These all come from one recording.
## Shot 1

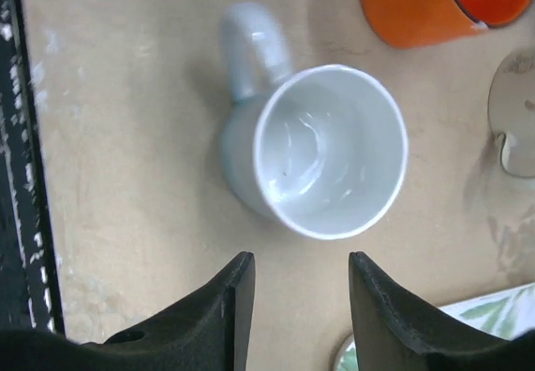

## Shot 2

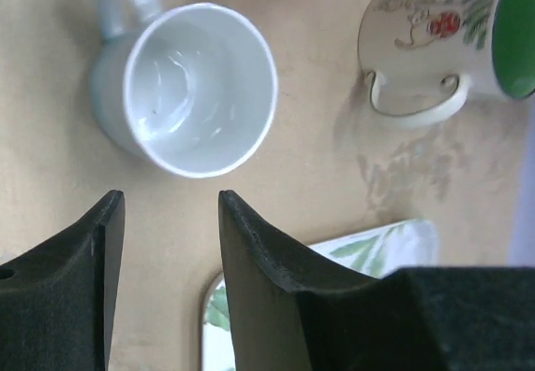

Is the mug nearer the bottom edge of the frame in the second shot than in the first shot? no
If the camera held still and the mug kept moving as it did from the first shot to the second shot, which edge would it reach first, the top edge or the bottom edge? the top edge
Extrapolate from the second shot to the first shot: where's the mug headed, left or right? right
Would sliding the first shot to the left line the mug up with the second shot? yes
